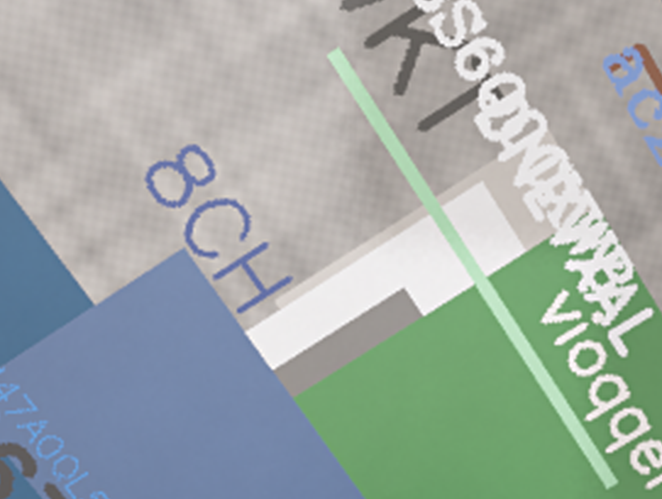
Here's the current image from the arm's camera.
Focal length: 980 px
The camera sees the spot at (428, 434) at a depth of 5.9 inches.
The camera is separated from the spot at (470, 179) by 5.6 inches.
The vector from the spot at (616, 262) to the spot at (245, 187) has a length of 2.2 inches.
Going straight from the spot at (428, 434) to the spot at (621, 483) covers 1.2 inches.
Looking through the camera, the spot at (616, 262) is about 5.6 inches away.
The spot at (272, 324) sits 5.8 inches from the camera.
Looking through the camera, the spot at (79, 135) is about 5.7 inches away.
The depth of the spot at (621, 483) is 5.8 inches.
